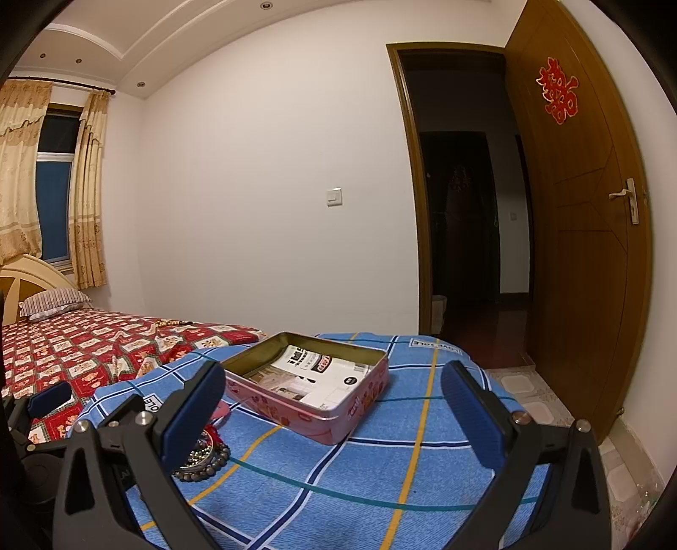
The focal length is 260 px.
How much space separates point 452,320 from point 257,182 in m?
2.16

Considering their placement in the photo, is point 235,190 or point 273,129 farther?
point 235,190

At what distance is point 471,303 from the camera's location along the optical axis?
2683mm

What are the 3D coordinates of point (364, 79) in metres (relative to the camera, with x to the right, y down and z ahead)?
(0.201, -1.243, 1.160)

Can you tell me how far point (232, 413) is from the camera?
29.2cm

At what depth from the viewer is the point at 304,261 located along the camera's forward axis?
1496 mm

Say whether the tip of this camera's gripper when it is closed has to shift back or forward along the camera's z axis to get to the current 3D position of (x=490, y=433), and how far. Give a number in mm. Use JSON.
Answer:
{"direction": "back", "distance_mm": 67}

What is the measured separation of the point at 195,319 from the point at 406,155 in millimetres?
1875

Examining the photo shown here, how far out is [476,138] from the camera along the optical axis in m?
2.27

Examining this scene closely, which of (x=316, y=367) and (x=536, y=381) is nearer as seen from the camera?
(x=316, y=367)

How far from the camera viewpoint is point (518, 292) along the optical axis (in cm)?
250.2

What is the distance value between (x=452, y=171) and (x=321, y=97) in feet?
6.06

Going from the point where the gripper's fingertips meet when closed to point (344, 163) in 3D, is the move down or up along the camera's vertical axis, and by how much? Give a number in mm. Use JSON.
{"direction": "up", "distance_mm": 729}

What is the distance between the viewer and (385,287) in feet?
4.58

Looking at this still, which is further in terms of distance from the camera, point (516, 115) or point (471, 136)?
point (471, 136)

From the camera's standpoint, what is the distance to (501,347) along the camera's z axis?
5.403ft

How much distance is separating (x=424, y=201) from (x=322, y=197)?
557mm

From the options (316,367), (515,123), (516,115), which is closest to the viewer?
(316,367)

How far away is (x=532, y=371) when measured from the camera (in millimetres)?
1193

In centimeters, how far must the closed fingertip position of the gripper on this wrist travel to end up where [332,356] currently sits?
28.4

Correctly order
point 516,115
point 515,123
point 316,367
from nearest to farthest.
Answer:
point 316,367
point 516,115
point 515,123

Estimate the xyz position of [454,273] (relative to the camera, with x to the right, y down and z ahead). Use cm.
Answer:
(139.0, -18.1, 267.8)

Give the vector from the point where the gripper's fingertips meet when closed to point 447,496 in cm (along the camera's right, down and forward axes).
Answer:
(9.2, 12.8, 1.1)

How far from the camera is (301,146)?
1.36m

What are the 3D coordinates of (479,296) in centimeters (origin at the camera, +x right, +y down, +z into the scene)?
(171.3, 8.2, 265.0)

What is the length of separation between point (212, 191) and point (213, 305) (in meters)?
0.82

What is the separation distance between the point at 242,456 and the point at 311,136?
1.55 metres
